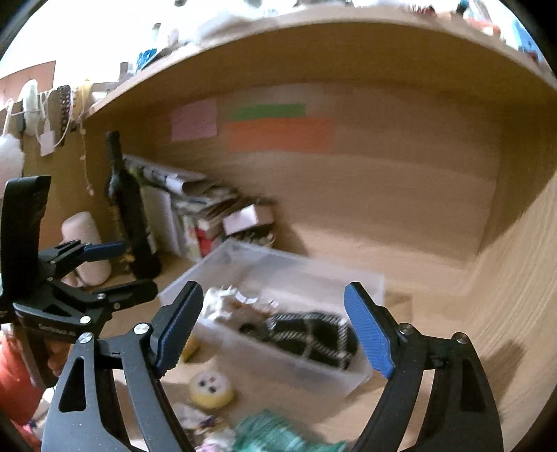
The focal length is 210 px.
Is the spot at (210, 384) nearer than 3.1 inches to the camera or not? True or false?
false
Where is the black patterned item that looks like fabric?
It is inside the pale rectangular bin.
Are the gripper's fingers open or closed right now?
Open
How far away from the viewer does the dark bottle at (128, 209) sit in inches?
about 12.2 inches
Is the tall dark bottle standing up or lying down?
Standing upright
